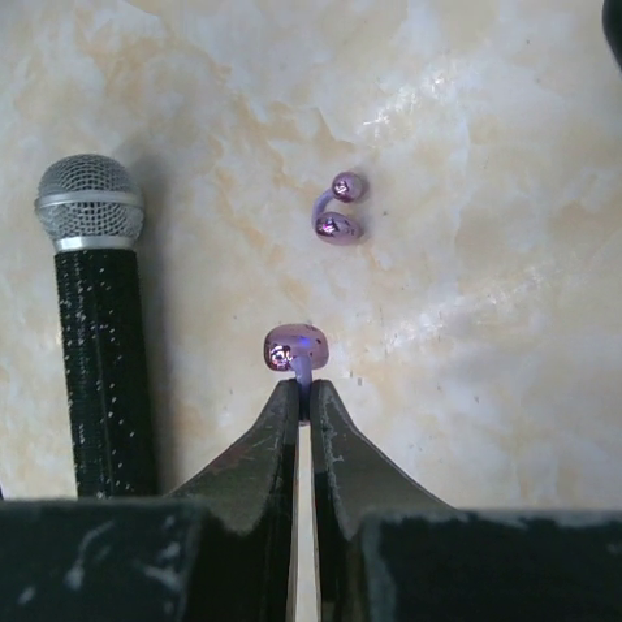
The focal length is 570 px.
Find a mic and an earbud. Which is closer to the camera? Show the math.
Mic: at (90, 195), depth: about 25.9 cm
Earbud: at (340, 230), depth: about 22.7 cm
Compare the depths: 22.7 < 25.9
Closer to the camera: earbud
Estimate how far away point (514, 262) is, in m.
0.206
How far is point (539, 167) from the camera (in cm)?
20.1
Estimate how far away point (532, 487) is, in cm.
20.5
